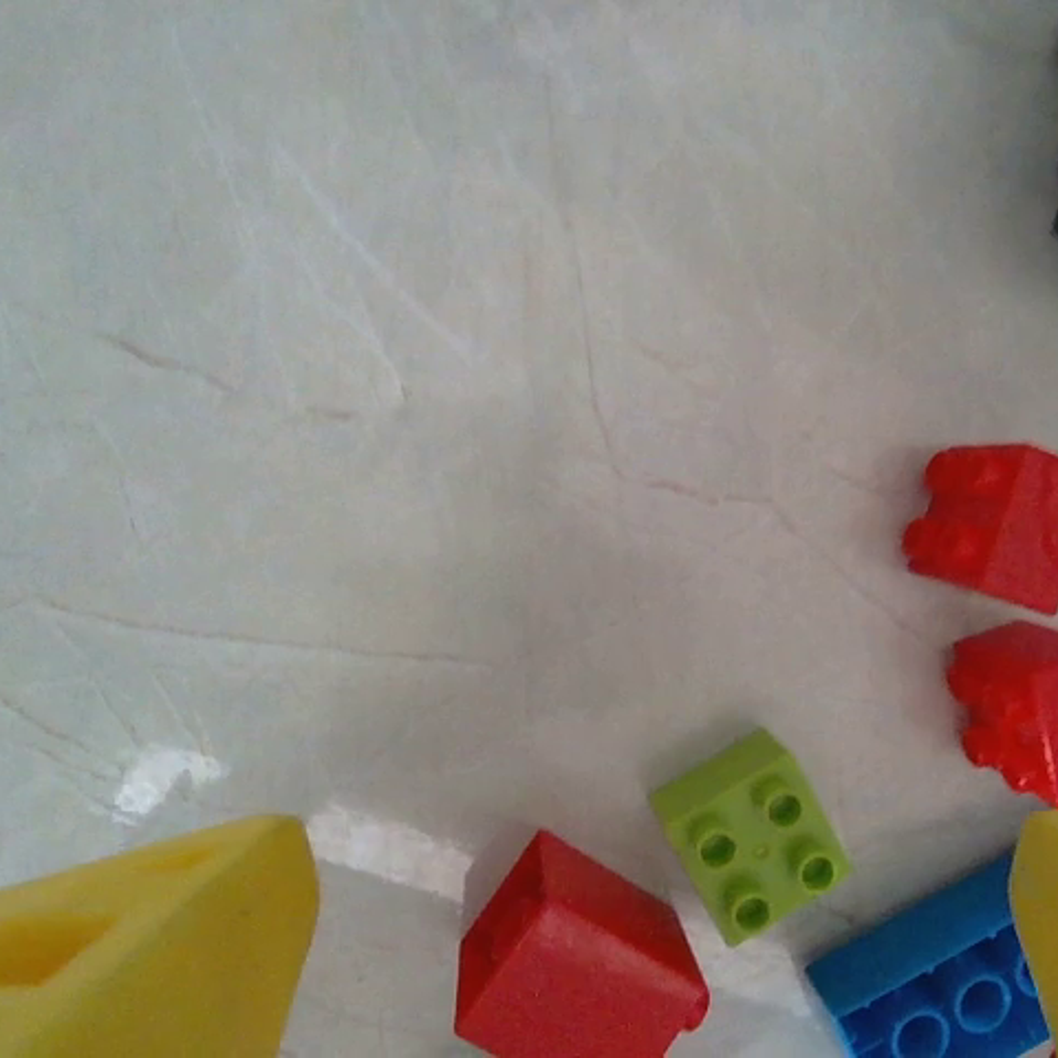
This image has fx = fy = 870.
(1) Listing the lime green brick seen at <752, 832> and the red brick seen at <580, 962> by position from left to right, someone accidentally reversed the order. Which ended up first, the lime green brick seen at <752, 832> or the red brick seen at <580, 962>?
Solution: The lime green brick
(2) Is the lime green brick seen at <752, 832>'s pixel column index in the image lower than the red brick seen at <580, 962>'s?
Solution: No
